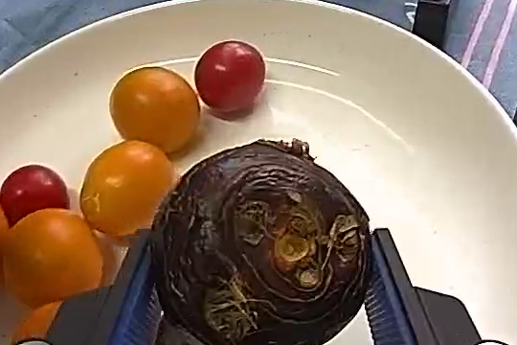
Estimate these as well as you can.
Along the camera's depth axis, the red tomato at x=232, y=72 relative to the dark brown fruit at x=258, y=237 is farther.
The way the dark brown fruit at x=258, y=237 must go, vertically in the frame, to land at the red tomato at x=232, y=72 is up.
